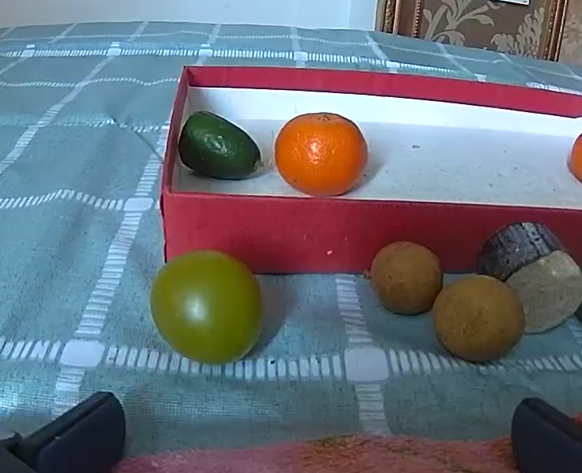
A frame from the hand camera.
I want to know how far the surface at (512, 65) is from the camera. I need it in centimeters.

64.9

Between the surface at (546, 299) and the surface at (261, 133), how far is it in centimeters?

20.9

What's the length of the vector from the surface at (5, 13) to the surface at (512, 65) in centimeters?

73.9

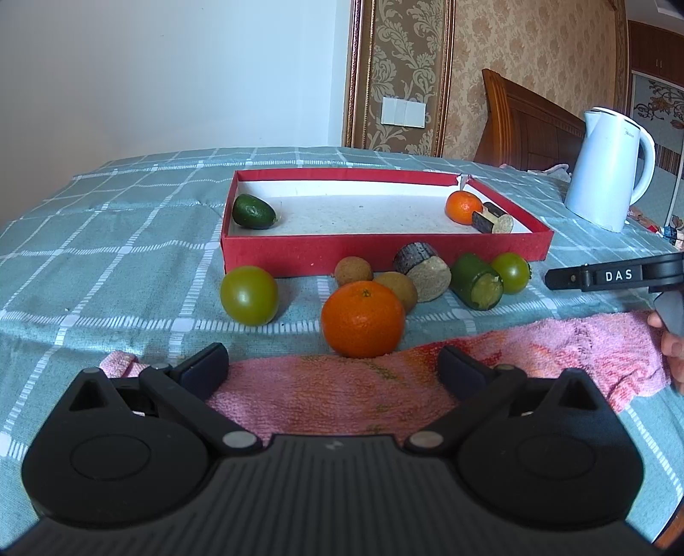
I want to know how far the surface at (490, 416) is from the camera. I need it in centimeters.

6.8

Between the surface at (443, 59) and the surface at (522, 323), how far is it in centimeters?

106.7

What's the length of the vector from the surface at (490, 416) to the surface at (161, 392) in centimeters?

8.8

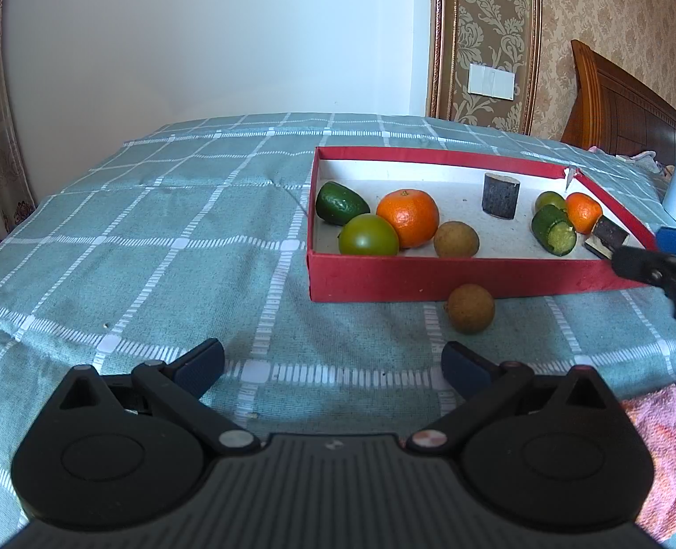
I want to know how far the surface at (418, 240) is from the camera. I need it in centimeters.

21.3

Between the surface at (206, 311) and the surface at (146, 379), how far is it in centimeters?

9.9

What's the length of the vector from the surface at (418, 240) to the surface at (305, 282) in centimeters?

7.9

